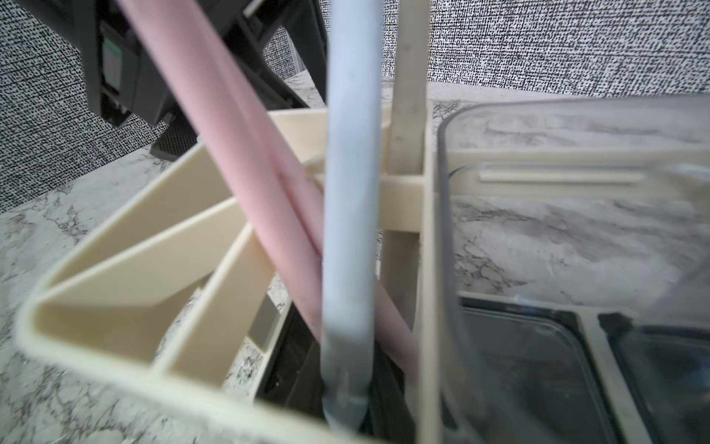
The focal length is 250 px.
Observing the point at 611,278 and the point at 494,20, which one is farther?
the point at 494,20

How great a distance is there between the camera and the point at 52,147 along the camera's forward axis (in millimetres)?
368

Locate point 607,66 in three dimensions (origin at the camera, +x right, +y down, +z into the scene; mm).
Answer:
(302, -160, 285)

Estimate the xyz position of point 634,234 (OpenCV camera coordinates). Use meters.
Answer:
(0.195, 0.012, 0.167)

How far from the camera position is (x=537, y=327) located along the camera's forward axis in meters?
0.135

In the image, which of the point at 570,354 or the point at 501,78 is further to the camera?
the point at 501,78

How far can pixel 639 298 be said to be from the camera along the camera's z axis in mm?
138

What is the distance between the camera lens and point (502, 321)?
14.0cm

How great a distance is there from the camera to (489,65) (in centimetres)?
36.5

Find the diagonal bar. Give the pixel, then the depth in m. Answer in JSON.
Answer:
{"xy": [146, 250], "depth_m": 0.062}

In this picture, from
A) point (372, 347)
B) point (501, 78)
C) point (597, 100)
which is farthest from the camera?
point (501, 78)

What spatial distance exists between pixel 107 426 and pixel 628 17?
1.757 feet

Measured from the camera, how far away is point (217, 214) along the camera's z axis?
6.6 cm

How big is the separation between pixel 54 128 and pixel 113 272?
49.5 cm

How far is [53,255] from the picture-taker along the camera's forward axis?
243 mm

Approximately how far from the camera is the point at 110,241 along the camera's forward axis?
0.067m

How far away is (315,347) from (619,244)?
21.1 cm

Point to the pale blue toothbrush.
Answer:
(347,230)

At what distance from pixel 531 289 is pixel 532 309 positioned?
1.3cm
